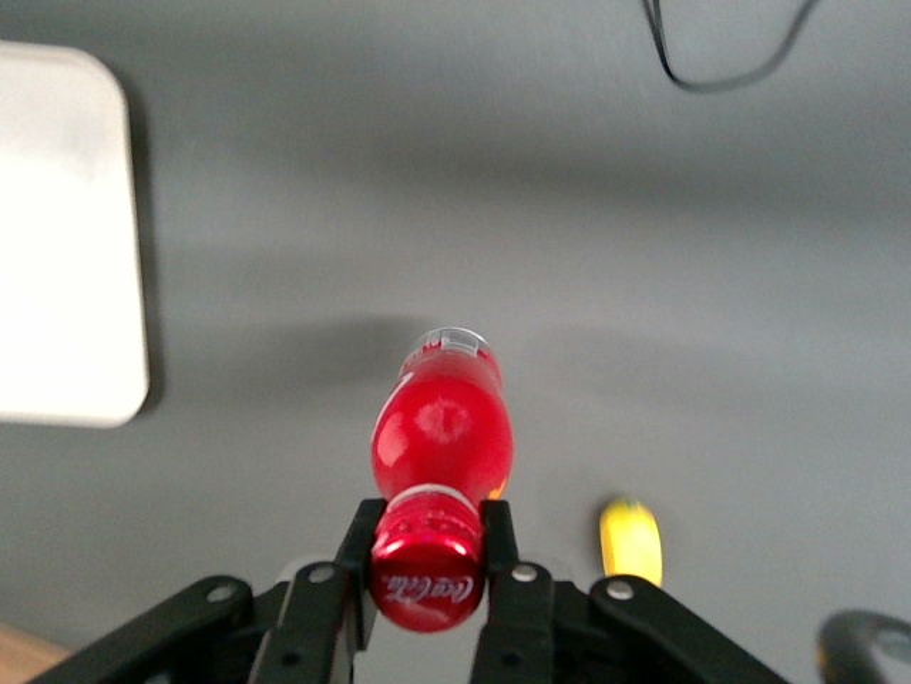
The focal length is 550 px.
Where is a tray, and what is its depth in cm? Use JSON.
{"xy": [64, 242], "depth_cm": 39.9}
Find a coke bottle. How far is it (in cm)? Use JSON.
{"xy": [443, 435], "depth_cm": 17.3}
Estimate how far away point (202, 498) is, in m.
0.459
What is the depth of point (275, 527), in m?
0.468
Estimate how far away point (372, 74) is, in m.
0.377
